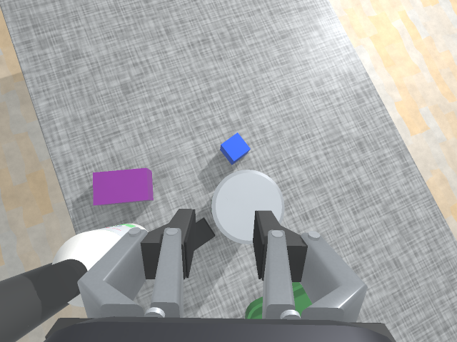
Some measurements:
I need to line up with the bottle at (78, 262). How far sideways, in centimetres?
I'd say 11.7 centimetres to the left.

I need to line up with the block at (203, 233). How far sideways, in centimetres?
I'd say 3.2 centimetres to the left.

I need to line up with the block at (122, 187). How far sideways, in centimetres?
I'd say 13.6 centimetres to the left.

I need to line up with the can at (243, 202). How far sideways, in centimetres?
I'd say 1.7 centimetres to the right.

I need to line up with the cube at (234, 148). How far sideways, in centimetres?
I'd say 1.1 centimetres to the right.

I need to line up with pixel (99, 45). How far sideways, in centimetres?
I'd say 19.9 centimetres to the left.

